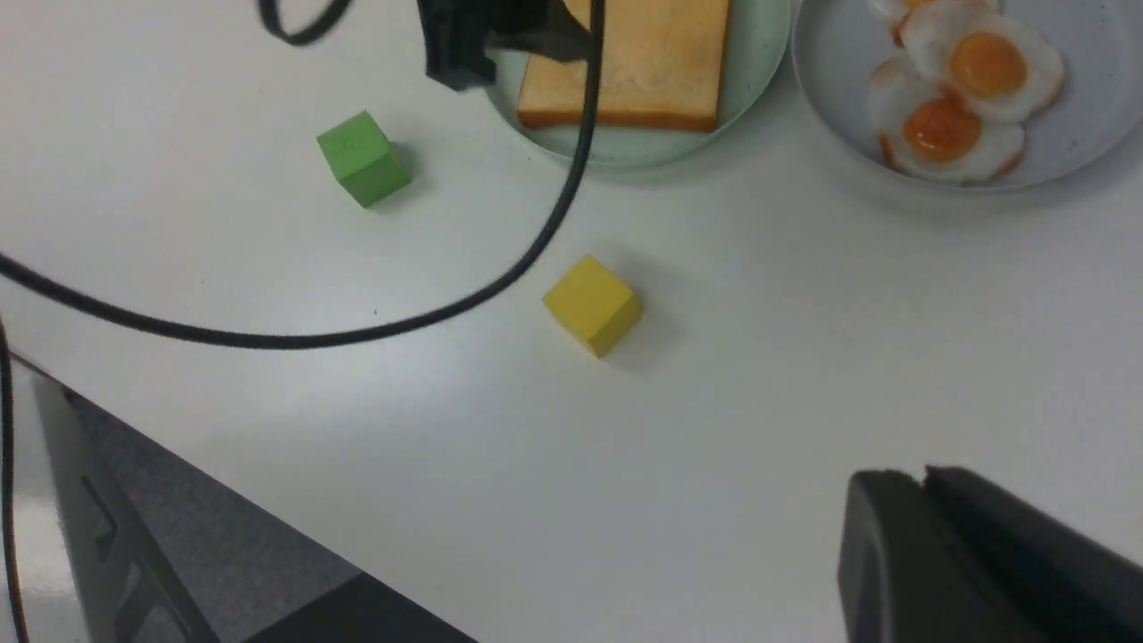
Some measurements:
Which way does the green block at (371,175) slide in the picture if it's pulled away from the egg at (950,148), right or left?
Left.

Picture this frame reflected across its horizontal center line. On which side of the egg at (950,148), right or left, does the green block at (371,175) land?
Left.

